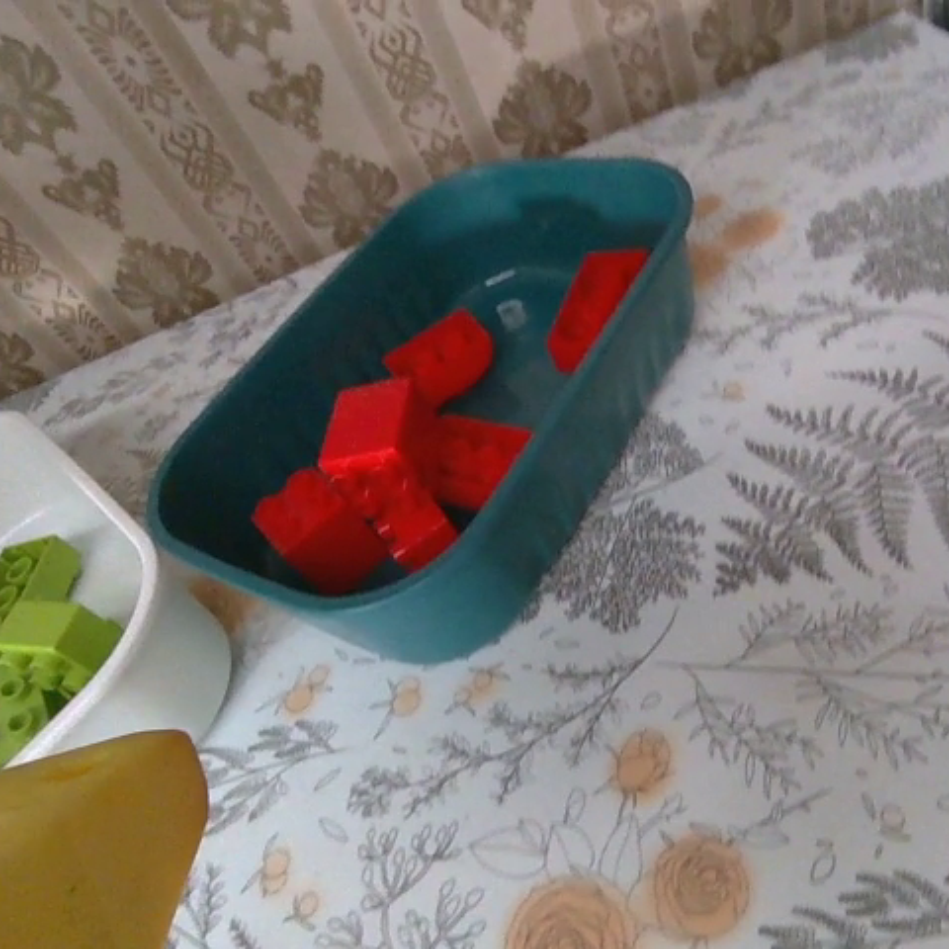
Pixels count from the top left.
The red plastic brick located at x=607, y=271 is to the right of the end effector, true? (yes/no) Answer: yes
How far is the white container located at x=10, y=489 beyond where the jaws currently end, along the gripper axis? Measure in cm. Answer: 29.7 centimeters
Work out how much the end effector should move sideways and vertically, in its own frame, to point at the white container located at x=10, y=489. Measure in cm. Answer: 30.0 centimeters left, 10.7 centimeters down
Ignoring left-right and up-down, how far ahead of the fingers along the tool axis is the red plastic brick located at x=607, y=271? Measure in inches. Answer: 12.1 inches
